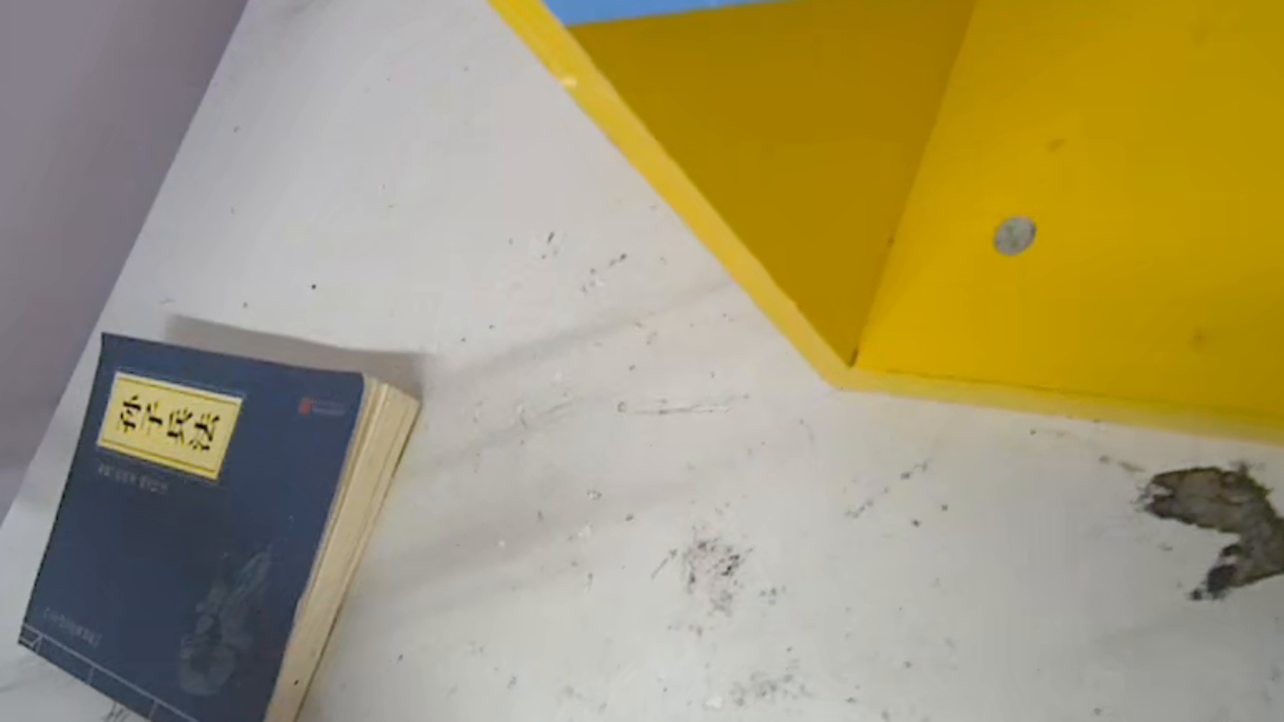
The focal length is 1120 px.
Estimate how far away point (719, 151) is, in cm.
22.5
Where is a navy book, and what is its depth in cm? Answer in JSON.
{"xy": [229, 463], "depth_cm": 41.6}
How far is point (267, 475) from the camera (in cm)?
40.0
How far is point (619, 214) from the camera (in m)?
0.37
